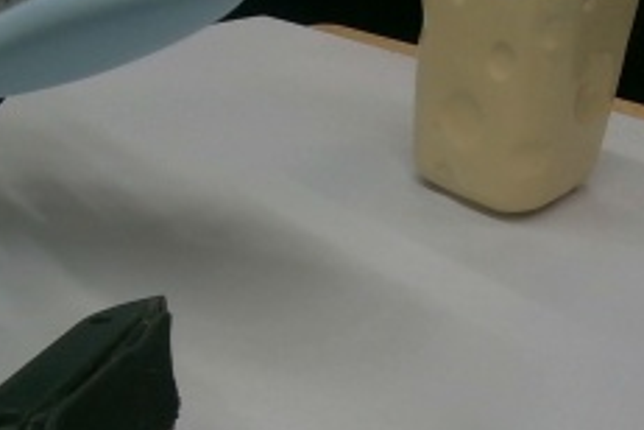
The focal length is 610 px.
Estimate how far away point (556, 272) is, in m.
0.279
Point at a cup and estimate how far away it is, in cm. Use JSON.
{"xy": [517, 79], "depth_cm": 27.3}
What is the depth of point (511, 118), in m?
0.283
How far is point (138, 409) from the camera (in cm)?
7.9
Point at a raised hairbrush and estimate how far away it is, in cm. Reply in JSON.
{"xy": [54, 26], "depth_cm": 17.9}
